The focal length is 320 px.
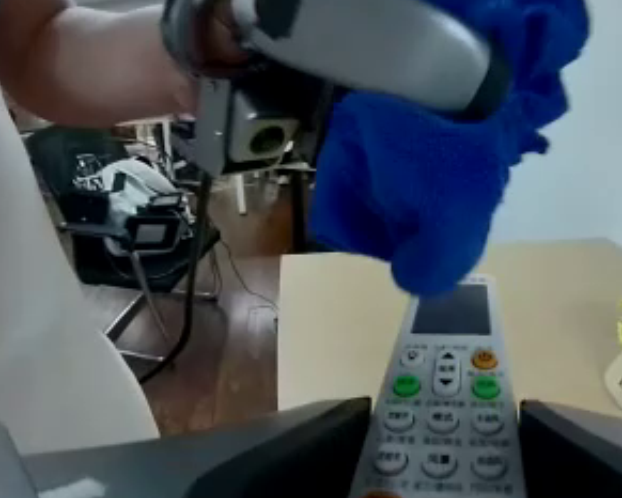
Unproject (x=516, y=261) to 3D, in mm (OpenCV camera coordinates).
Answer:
(464, 32, 637)

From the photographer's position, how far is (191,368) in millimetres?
1386

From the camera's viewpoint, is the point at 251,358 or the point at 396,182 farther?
the point at 251,358

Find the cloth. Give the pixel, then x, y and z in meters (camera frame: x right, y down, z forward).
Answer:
(443, 127), at (0.027, -0.027, 0.064)

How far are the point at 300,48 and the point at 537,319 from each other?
0.576 meters

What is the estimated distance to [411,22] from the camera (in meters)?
0.060

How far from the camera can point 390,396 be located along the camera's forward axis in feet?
0.307

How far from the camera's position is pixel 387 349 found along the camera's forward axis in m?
0.458

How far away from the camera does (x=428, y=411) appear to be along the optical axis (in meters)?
0.084

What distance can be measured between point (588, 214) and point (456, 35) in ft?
3.648

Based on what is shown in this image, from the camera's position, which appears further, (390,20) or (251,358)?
(251,358)

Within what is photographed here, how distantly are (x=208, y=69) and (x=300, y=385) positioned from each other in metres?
0.375

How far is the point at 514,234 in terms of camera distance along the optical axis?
1.208 meters

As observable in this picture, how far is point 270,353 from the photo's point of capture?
1.423 meters

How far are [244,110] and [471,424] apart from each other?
142 millimetres

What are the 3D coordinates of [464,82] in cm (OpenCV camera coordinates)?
(2.9, -3.6, 5.7)

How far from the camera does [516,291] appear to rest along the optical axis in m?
0.540

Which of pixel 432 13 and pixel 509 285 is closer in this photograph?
pixel 432 13

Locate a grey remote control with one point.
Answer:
(443, 460)
